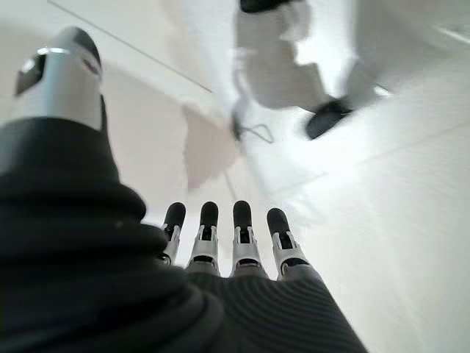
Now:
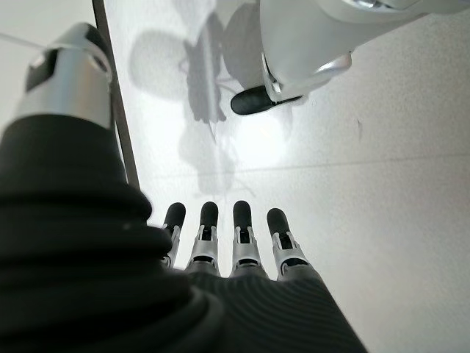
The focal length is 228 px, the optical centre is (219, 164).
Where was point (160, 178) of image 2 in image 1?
[282, 192]
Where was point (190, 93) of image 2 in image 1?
[291, 94]
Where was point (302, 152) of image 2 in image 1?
[451, 112]
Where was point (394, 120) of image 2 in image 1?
out of view
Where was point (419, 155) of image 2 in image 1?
out of view
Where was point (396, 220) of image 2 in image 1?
out of view
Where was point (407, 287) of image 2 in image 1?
out of view
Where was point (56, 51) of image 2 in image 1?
on the gripper
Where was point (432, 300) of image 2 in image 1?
out of view
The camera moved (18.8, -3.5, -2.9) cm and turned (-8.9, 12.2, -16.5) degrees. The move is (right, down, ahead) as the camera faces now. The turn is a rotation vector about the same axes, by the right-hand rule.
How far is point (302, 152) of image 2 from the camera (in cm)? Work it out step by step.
Match in image 1: (451, 112)
Lens distortion: too large to triangulate
Depth by eye ≈ 63.6 cm
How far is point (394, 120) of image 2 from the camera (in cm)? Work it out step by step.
Match in image 1: out of view, so can't triangulate
Depth by eye ≈ 60.8 cm
